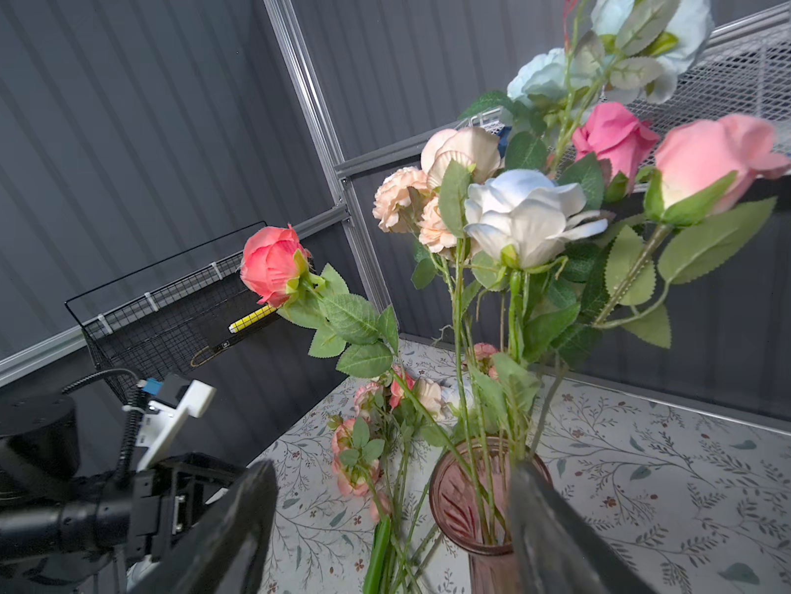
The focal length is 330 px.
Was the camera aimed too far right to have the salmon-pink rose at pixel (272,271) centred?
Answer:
Yes
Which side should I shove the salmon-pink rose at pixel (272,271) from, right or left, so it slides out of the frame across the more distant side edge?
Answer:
Left
